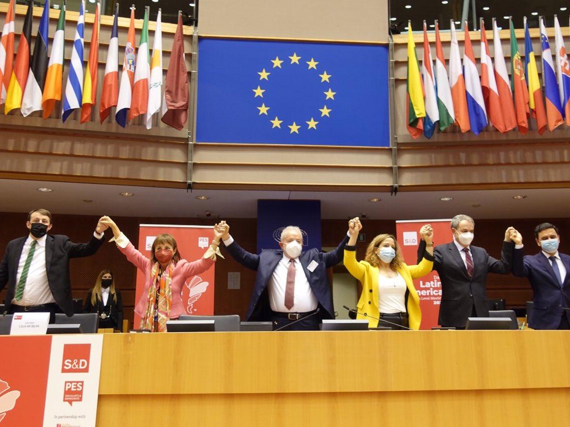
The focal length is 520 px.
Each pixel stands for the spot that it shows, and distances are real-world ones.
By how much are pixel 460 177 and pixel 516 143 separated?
86cm

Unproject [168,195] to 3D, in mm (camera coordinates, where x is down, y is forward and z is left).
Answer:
(-263, 7468, 1656)

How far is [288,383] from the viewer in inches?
90.2

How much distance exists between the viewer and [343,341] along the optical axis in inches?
92.6

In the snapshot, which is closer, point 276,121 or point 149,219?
point 276,121

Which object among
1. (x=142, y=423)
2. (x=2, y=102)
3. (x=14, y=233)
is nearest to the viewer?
(x=142, y=423)

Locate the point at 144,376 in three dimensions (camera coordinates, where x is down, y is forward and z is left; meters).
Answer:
(0.71, 2.27, 0.61)

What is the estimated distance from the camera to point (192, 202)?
7899 mm

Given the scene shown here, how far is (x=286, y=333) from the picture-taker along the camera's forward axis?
2344 mm

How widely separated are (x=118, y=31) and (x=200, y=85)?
1.29m

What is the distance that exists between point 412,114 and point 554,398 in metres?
4.90

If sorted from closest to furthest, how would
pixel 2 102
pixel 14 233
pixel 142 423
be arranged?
pixel 142 423 → pixel 2 102 → pixel 14 233

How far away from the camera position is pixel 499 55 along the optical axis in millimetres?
6761

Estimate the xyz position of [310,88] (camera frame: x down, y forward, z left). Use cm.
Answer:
(-170, 710, -35)

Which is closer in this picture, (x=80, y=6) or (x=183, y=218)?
(x=80, y=6)

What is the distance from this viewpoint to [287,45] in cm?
716

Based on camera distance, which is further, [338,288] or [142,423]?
[338,288]

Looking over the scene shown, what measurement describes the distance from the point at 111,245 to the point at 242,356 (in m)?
7.39

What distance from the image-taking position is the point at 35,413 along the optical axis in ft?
7.26

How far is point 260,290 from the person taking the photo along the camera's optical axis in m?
4.01

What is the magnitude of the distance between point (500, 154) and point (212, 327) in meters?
5.48

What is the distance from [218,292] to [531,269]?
6102mm

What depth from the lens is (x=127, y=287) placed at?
357 inches
